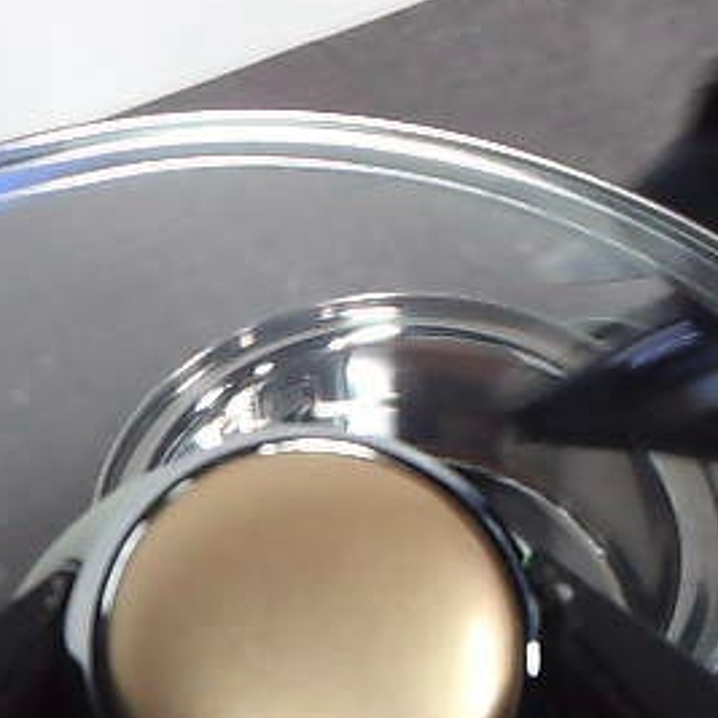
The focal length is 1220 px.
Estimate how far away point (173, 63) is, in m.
0.933
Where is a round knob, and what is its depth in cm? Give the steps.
Position in the image: (315, 635)
Opposite edges: (106, 649), (523, 649)
Size in the image = 523 - 106 = 417 px
Real size ≈ 3.6 cm
Distance = focal length * real size / size in the image = 1220 * 3.6 / 417 = 10.5 cm
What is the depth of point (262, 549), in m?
0.108
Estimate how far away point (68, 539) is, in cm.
13.6
